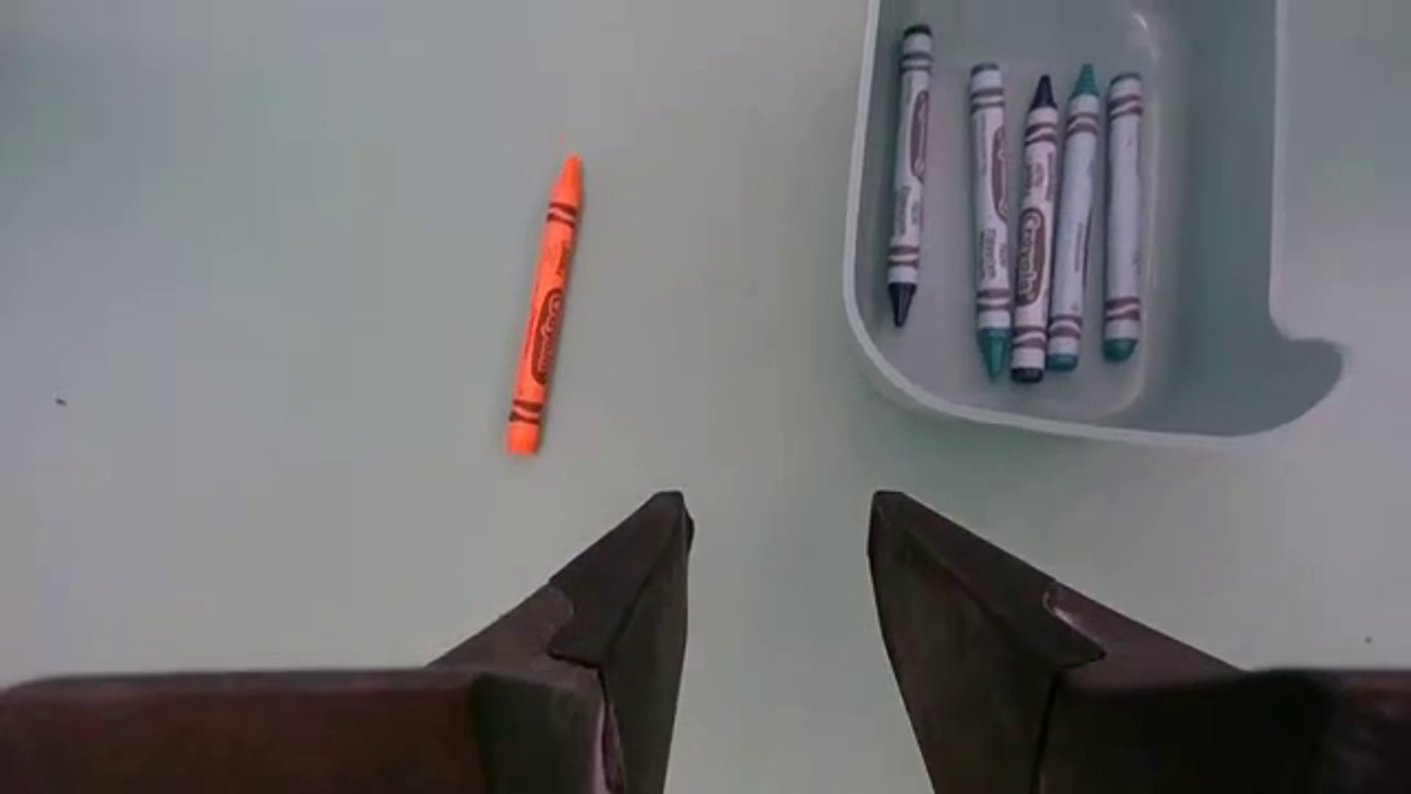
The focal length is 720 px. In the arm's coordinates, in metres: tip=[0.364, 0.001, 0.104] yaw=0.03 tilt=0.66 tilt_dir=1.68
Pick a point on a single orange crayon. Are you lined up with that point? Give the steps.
Single orange crayon: pixel (543, 303)
Going straight down, the gripper lands at: (769, 572)
Gap right in the image ≈ -0.063 m
Gap up in the image ≈ 0.074 m
Image right, in the arm's axes = (cos(yaw), sin(yaw)) = (cos(0.03), sin(0.03)) = (1.000, 0.030)
Image up, in the arm's axes = (-sin(yaw), cos(yaw)) = (-0.030, 1.000)
Move = gap right * image right + gap up * image up = -0.063 * (1.000, 0.030) + 0.074 * (-0.030, 1.000) = (-0.065, 0.072) m
Goal = tip + move = (0.364, 0.001) + (-0.065, 0.072) = (0.299, 0.073) m
Length of the move = sqrt((-0.065)^2 + 0.072^2) = 0.097 m
Lined up (within 0.02 m)? 0.097 >= 0.02, so no
